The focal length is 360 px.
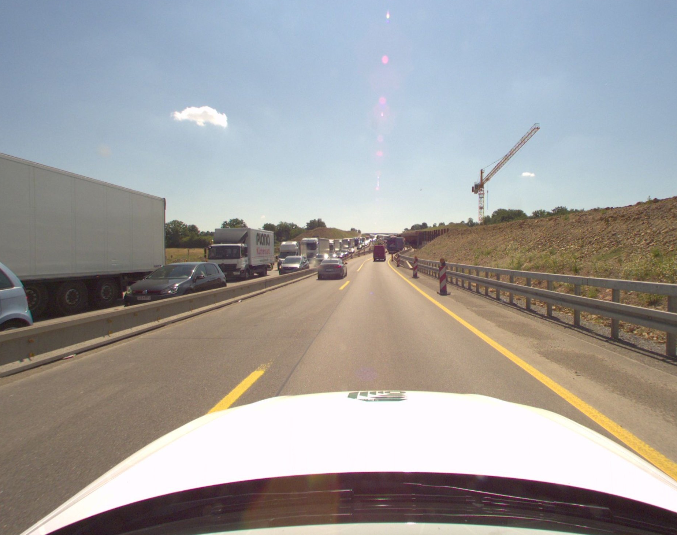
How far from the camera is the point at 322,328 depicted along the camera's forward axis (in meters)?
7.98

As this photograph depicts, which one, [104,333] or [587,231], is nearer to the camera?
[104,333]

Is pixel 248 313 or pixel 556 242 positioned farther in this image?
pixel 556 242

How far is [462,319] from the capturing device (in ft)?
28.4

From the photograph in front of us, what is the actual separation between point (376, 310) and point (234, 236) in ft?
55.9

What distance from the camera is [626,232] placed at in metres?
16.7

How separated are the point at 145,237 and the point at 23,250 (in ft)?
15.5

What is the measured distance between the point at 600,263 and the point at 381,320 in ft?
43.0

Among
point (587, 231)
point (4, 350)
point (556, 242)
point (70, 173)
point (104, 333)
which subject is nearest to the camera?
point (4, 350)

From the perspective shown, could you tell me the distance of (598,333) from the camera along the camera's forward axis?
7.07m

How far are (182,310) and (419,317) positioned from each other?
6.16 metres

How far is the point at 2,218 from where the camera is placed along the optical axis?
8.96 meters

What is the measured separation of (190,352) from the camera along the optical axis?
6250 mm

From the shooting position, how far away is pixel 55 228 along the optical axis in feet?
33.9

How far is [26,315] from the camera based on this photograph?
6.37 m

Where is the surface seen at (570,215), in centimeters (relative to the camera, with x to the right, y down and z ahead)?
(1823, -401, 2595)

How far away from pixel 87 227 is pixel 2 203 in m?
2.44

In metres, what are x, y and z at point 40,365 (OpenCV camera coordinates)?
(-4.29, 1.40, 5.69)

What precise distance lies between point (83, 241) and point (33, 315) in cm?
547

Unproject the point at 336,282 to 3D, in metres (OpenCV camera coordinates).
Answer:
(0.00, 0.89, 21.88)

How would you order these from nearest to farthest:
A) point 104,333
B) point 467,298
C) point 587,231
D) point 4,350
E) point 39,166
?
point 4,350, point 104,333, point 39,166, point 467,298, point 587,231

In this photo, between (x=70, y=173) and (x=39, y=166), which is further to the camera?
(x=70, y=173)

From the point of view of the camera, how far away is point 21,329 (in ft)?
20.6
